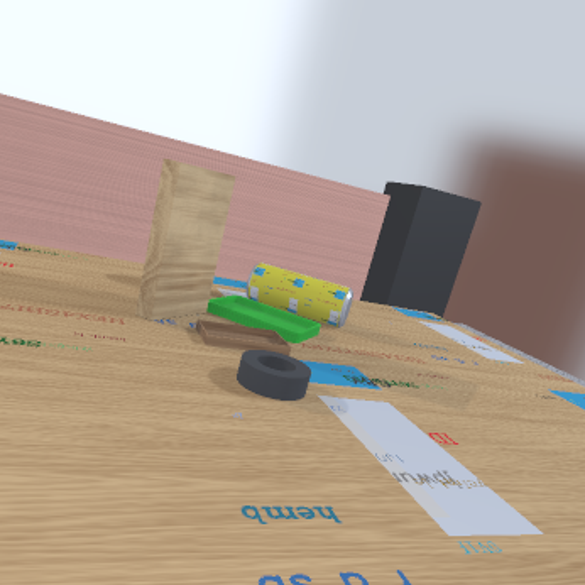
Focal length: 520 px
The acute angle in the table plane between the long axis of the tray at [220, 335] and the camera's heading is 66 deg.
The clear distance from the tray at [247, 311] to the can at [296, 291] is 24 millimeters.
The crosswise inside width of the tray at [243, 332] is 45 millimeters.
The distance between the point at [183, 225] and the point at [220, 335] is 113 millimeters.
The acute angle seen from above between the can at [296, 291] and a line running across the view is 15 deg.
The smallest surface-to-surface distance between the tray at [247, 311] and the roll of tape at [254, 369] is 110 millimeters.
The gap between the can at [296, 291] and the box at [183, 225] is 105 millimeters.
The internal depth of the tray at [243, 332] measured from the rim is 8 millimeters.
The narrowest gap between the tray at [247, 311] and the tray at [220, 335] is 10 millimeters.
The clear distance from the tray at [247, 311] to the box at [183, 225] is 7 millimeters.
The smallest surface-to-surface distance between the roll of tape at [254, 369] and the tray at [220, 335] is 49 millimeters.
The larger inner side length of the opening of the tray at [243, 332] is 82 millimeters.
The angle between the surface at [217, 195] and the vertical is 0 deg.
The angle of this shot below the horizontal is 10 deg.
